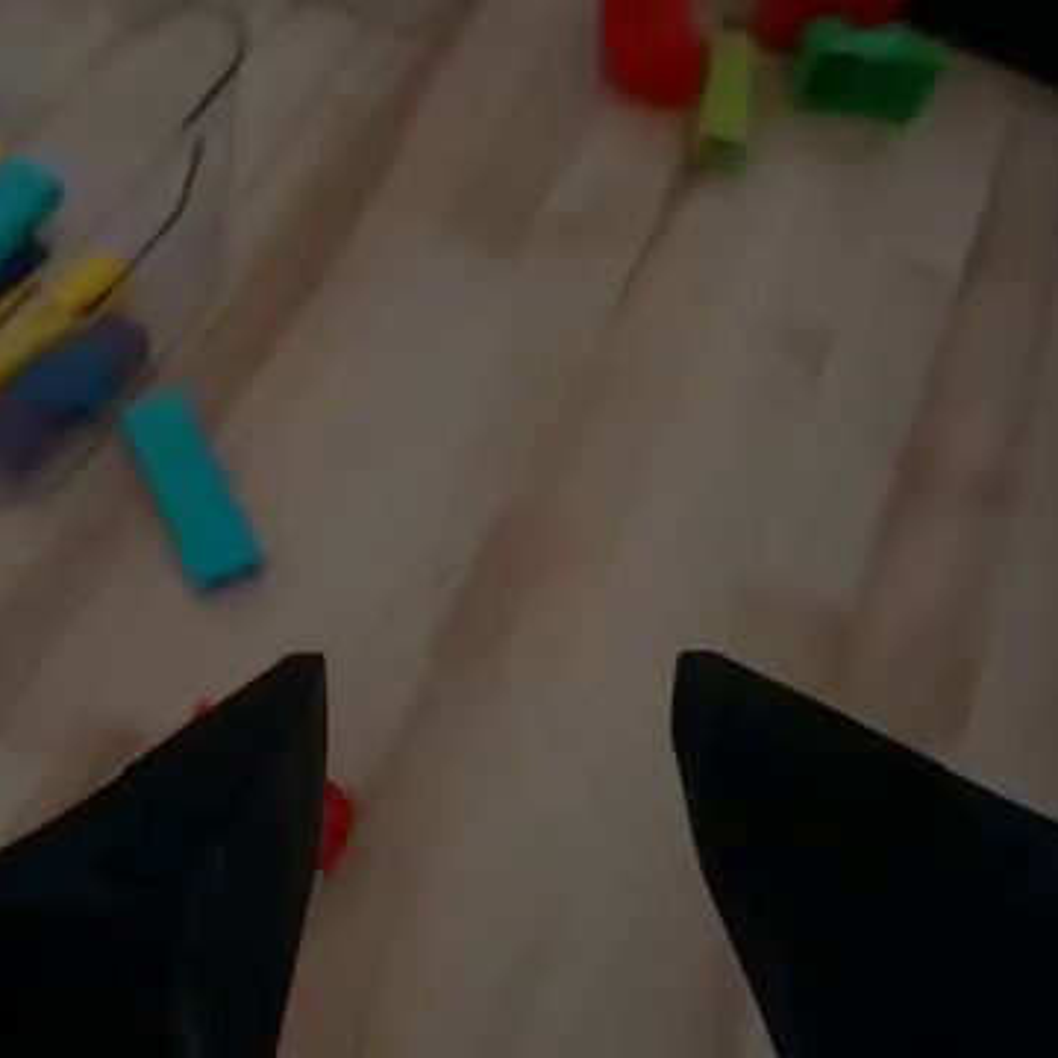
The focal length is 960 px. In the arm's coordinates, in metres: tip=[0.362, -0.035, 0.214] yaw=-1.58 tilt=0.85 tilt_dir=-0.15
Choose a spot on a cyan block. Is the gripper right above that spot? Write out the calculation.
Cyan block: at (1, 210)
Where the gripper would land: (350, 919)
Gap right in the picture: about -0.142 m
Gap up in the picture: about 0.237 m
Picture right, in the arm's axes = (cos(yaw), sin(yaw)) = (cos(-1.58), sin(-1.58)) = (-0.009, -1.000)
Picture up, in the arm's axes = (-sin(yaw), cos(yaw)) = (1.000, -0.009)
Move = gap right * picture right + gap up * picture up = -0.142 * (-0.009, -1.000) + 0.237 * (1.000, -0.009) = (0.238, 0.140) m
Goal = tip + move = (0.362, -0.035) + (0.238, 0.140) = (0.600, 0.105) m
Distance to move = sqrt(0.238^2 + 0.140^2) = 0.276 m
Lined up (within 0.02 m)? 0.276 >= 0.02, so no
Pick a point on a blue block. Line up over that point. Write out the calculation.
Blue block: at (218, 553)
Where the gripper would land: (350, 919)
Gap right in the picture: about -0.051 m
Gap up in the picture: about 0.114 m
Picture right, in the arm's axes = (cos(yaw), sin(yaw)) = (cos(-1.58), sin(-1.58)) = (-0.009, -1.000)
Picture up, in the arm's axes = (-sin(yaw), cos(yaw)) = (1.000, -0.009)
Move = gap right * picture right + gap up * picture up = -0.051 * (-0.009, -1.000) + 0.114 * (1.000, -0.009) = (0.114, 0.050) m
Goal = tip + move = (0.362, -0.035) + (0.114, 0.050) = (0.476, 0.015) m
Distance to move = sqrt(0.114^2 + 0.050^2) = 0.124 m
Lined up already (within 0.02 m)? 0.124 >= 0.02, so no
